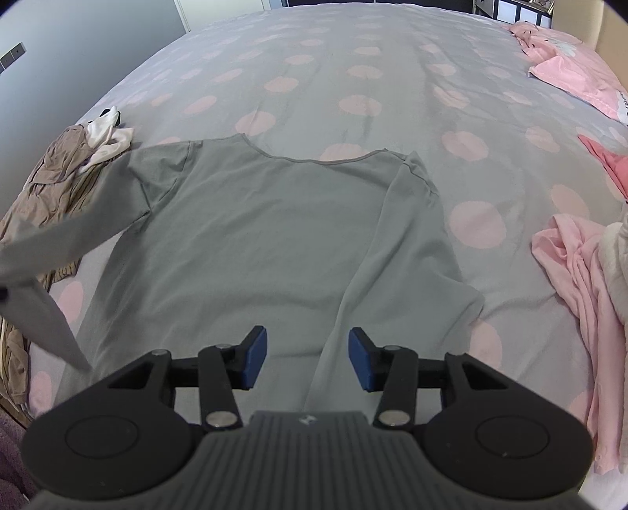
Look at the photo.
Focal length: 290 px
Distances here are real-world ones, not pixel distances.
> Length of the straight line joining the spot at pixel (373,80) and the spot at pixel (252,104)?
Close to 0.234 m.
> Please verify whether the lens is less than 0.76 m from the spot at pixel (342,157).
Yep.
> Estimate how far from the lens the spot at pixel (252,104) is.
Approximately 0.480 m.
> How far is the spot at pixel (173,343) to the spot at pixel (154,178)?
The distance is about 0.266 m.
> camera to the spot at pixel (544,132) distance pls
I'd estimate 0.355 m.
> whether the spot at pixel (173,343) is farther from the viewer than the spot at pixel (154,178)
Nope.
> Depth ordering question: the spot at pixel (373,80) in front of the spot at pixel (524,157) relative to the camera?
Nope.
